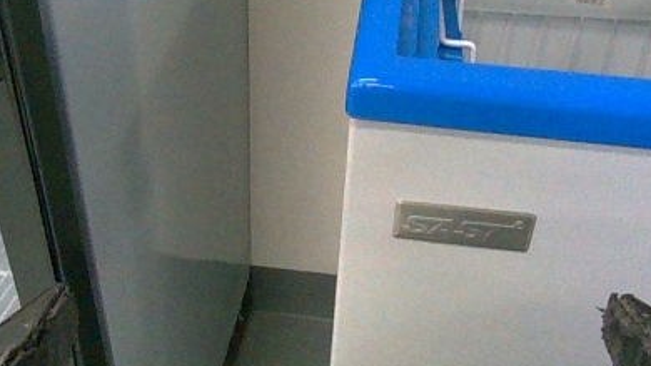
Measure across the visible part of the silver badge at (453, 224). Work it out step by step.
Real size ≈ 6.7 cm
Endpoints: (395, 219), (531, 233)
Size in pixels = √((531 - 395)² + (233 - 219)²) = 137 px
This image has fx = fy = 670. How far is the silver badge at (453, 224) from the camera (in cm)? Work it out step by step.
Distance = focal length · real size / size in pixels = 670 · 6.7 / 137 = 32.8 cm
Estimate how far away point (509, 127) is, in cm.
30.0
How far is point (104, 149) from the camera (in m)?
0.469
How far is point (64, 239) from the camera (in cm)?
43.4
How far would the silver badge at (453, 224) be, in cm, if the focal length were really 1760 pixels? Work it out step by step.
Distance = focal length · real size / size in pixels = 1760 · 6.7 / 137 = 86.1 cm
